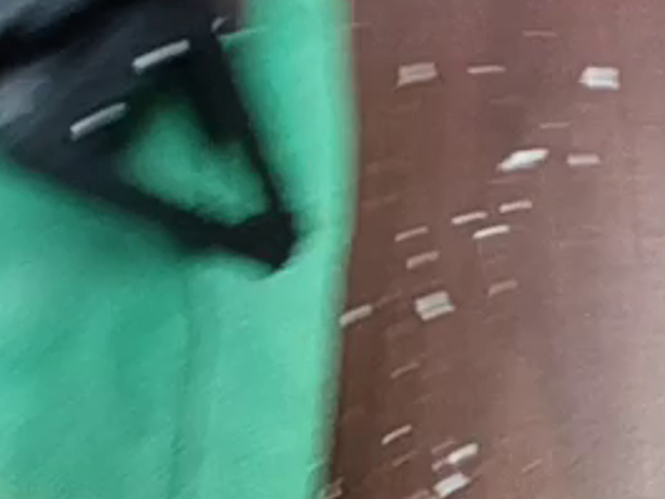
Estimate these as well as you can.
Question: Estimate how far from the lens the point at (540, 417) is.
Answer: It's about 211 millimeters away.

Question: How far off is the point at (51, 297) from whoever took this picture?
Answer: The camera is 241 millimeters from the point at (51, 297).

Question: Looking at this photo, what's the depth of the point at (595, 462)?
Answer: 205 millimeters, roughly.

Question: From the point at (540, 417), how far is the point at (284, 73)?
Answer: Roughly 123 millimeters.

Question: Please report the distance between the lens and the point at (284, 73).
Answer: 247 millimeters.

Question: Report the depth value at the point at (412, 48).
Answer: Close to 247 millimeters.

Question: distance the point at (595, 462) and the point at (367, 86)
Answer: That's roughly 126 millimeters.

